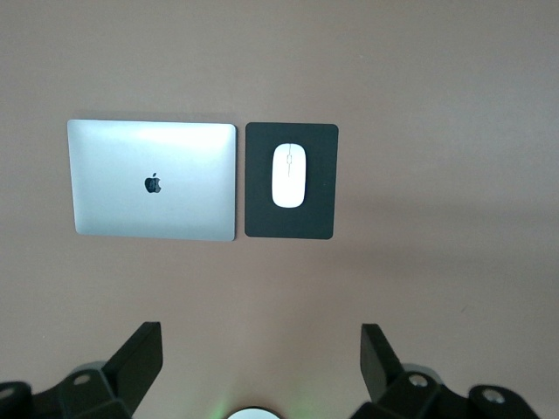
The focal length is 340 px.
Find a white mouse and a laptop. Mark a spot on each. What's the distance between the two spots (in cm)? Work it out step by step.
White mouse: pixel (290, 157), depth ~ 59.4 cm
Laptop: pixel (150, 179), depth ~ 61.1 cm
Difference across the image ~ 25.5 cm
Depth difference = 61.1 - 59.4 = 1.7 cm
Distance = sqrt(difference across the image**2 + depth difference**2) = sqrt(25.5**2 + 1.7**2) = 25.6 cm
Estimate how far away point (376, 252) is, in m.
0.634
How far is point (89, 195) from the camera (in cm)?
62.3
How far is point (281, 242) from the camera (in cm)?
63.4
